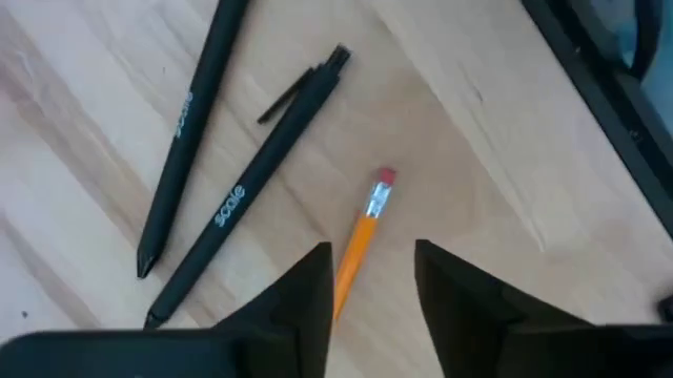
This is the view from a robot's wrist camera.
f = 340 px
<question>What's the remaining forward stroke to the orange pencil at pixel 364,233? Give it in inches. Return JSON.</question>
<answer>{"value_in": 0.7}</answer>
